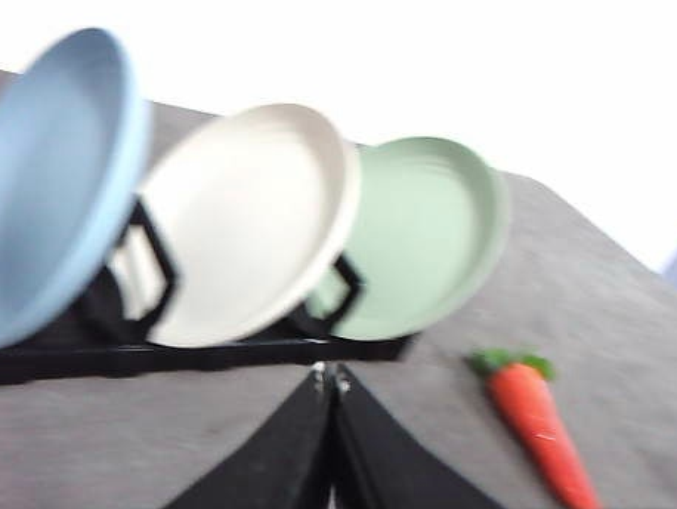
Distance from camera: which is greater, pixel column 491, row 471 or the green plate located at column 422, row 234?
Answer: The green plate located at column 422, row 234.
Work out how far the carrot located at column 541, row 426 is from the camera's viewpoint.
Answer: 53.4 cm.
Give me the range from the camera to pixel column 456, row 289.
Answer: 53.7 cm.
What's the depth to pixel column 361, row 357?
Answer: 56.1 cm.
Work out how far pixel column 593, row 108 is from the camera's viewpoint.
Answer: 117.7 cm.
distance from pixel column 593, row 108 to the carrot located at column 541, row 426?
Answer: 80.4 cm.
